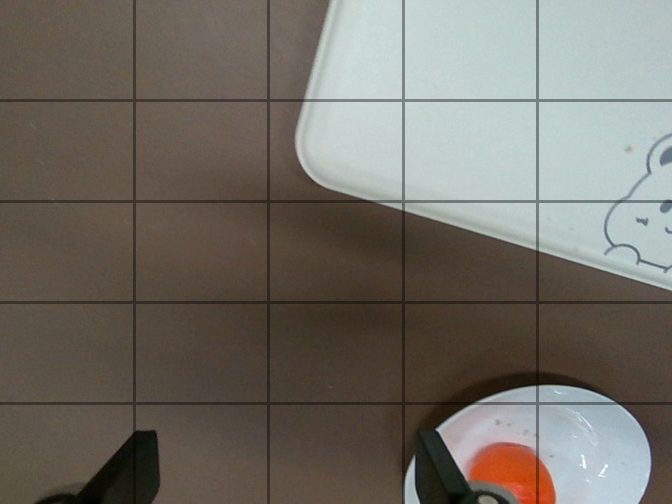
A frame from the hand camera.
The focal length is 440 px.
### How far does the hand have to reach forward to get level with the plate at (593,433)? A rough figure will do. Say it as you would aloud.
Nine inches

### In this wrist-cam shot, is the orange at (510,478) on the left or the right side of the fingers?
Right

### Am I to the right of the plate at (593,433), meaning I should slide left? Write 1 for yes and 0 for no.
0

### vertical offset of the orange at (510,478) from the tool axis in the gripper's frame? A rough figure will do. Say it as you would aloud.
Five inches down

